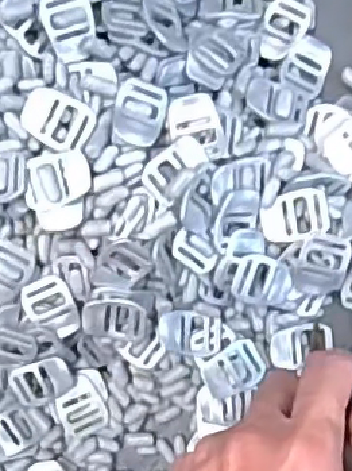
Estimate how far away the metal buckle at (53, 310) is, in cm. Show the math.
Endpoints: (59, 276), (59, 338)
True size ≈ 3.8 cm
Apparent size = 338 - 276 = 62 px
Focal length ≈ 760 px
Distance from the camera = focal length · true size / apparent size = 760 · 3.8 / 62 = 46.6 cm
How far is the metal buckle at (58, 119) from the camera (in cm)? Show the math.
Endpoints: (24, 103), (90, 136)
True size ≈ 4.1 cm
Apparent size = √((90 - 24)² + (136 - 103)²) = 74 px
Distance from the camera = focal length · true size / apparent size = 760 · 4.1 / 74 = 42.1 cm
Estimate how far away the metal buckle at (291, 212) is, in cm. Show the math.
Endpoints: (260, 217), (329, 217)
True size ≈ 4.2 cm
Apparent size = 329 - 260 = 69 px
Distance from the camera = focal length · true size / apparent size = 760 · 4.2 / 69 = 46.3 cm
